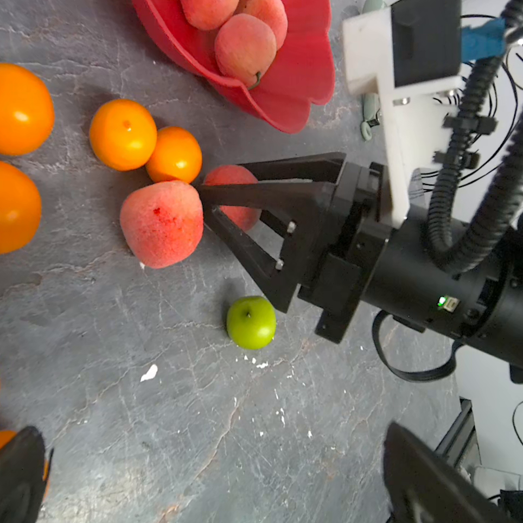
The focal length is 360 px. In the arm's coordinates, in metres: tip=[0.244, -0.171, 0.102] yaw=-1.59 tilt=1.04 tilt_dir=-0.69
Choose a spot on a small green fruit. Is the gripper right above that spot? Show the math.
Small green fruit: pixel (249, 316)
Where the gripper would land: (57, 400)
Offset right in the picture ≈ 0.104 m
Offset up in the picture ≈ 0.037 m
Picture right, in the arm's axes = (cos(yaw), sin(yaw)) = (cos(-1.59), sin(-1.59)) = (-0.019, -1.000)
Picture up, in the arm's axes = (-sin(yaw), cos(yaw)) = (1.000, -0.019)
Move = offset right * picture right + offset up * picture up = 0.104 * (-0.019, -1.000) + 0.037 * (1.000, -0.019) = (0.035, -0.105) m
New position = tip + move = (0.244, -0.171) + (0.035, -0.105) = (0.279, -0.276) m
Distance to move = sqrt(0.035^2 + (-0.105)^2) = 0.111 m
Lined up (within 0.02 m)? 0.111 >= 0.02, so no
